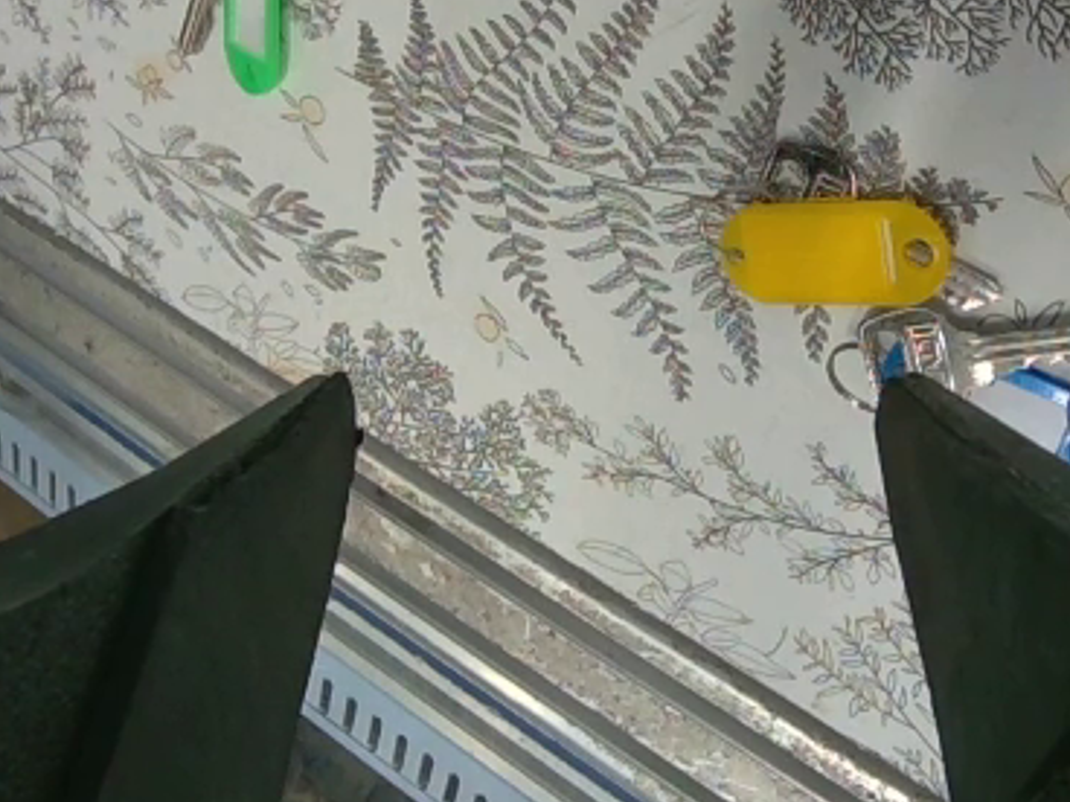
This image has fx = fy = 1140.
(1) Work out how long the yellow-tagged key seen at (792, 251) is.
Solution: 4.6 centimetres
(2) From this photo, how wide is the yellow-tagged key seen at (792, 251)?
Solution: 2.2 centimetres
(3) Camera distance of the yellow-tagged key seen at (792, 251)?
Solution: 23.2 centimetres
